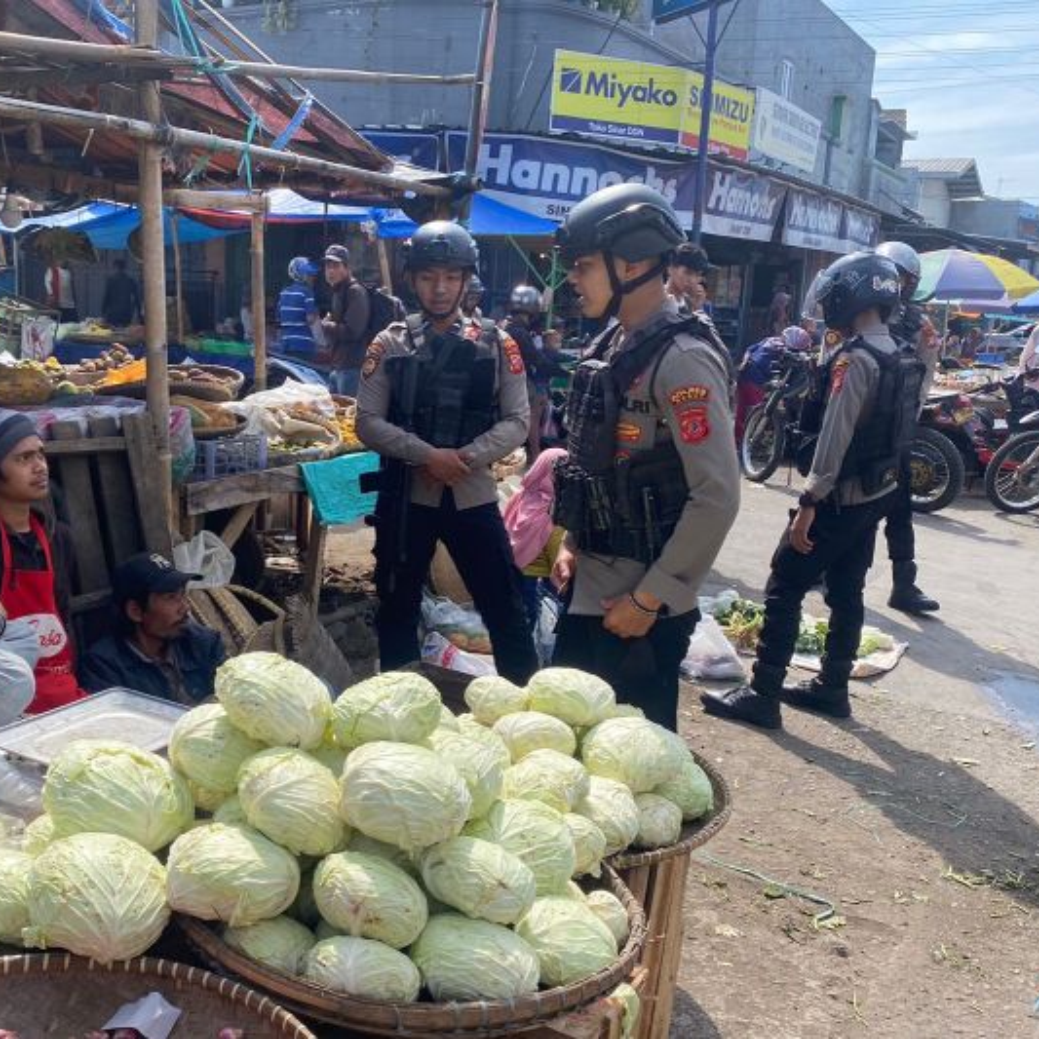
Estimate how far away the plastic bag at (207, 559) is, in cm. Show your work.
Edge pixels: (172, 559), (235, 559)
True size ≈ 31.0 cm
Size in the image = 235 - 172 = 63 px
Focal length ≈ 1040 px
Distance = focal length · true size / size in the image = 1040 · 31.0 / 63 = 511.7 cm
